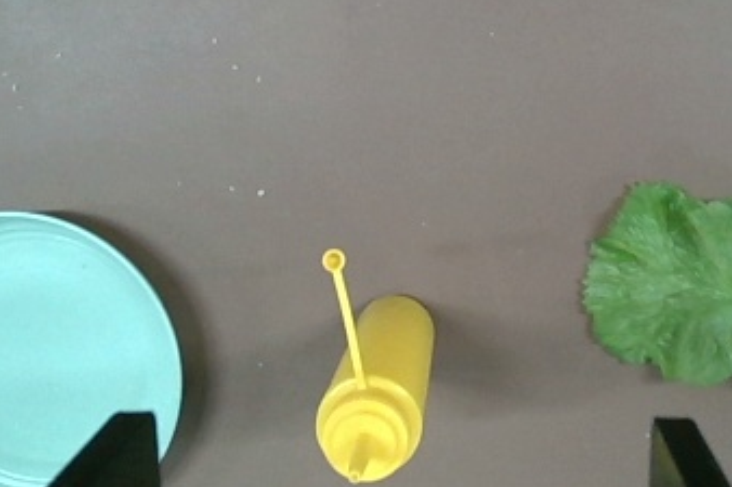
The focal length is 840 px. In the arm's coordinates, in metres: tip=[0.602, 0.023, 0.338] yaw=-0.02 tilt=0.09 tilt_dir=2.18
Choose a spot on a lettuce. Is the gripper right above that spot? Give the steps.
Lettuce: pixel (691, 295)
Where the gripper would land: (474, 204)
Offset right in the picture ≈ 0.127 m
Offset up in the picture ≈ -0.053 m
Picture right, in the arm's axes = (cos(yaw), sin(yaw)) = (cos(-0.02), sin(-0.02)) = (1.000, -0.020)
Picture up, in the arm's axes = (-sin(yaw), cos(yaw)) = (0.020, 1.000)
Move = offset right × picture right + offset up × picture up = 0.127 × (1.000, -0.020) + (-0.053) × (0.020, 1.000) = (0.126, -0.056) m
New position = tip + move = (0.602, 0.023) + (0.126, -0.056) = (0.728, -0.033) m
Length of the move = √(0.126² + (-0.056)²) = 0.138 m
Lined up (within 0.02 m)? 0.138 ≥ 0.02, so no
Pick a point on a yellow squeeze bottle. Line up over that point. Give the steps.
Yellow squeeze bottle: pixel (369, 425)
Where the gripper would land: (474, 204)
Offset right in the picture ≈ -0.041 m
Offset up in the picture ≈ -0.076 m
Picture right, in the arm's axes = (cos(yaw), sin(yaw)) = (cos(-0.02), sin(-0.02)) = (1.000, -0.020)
Picture up, in the arm's axes = (-sin(yaw), cos(yaw)) = (0.020, 1.000)
Move = offset right × picture right + offset up × picture up = -0.041 × (1.000, -0.020) + (-0.076) × (0.020, 1.000) = (-0.043, -0.075) m
New position = tip + move = (0.602, 0.023) + (-0.043, -0.075) = (0.559, -0.052) m
Length of the move = √((-0.043)² + (-0.075)²) = 0.086 m
Lined up already (within 0.02 m)? 0.086 ≥ 0.02, so no
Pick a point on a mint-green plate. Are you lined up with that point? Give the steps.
Mint-green plate: pixel (14, 332)
Where the gripper would land: (474, 204)
Offset right in the picture ≈ -0.287 m
Offset up in the picture ≈ -0.079 m
Picture right, in the arm's axes = (cos(yaw), sin(yaw)) = (cos(-0.02), sin(-0.02)) = (1.000, -0.020)
Picture up, in the arm's axes = (-sin(yaw), cos(yaw)) = (0.020, 1.000)
Move = offset right × picture right + offset up × picture up = -0.287 × (1.000, -0.020) + (-0.079) × (0.020, 1.000) = (-0.289, -0.073) m
New position = tip + move = (0.602, 0.023) + (-0.289, -0.073) = (0.313, -0.050) m
Length of the move = √((-0.289)² + (-0.073)²) = 0.298 m
Lined up (within 0.02 m)? 0.298 ≥ 0.02, so no
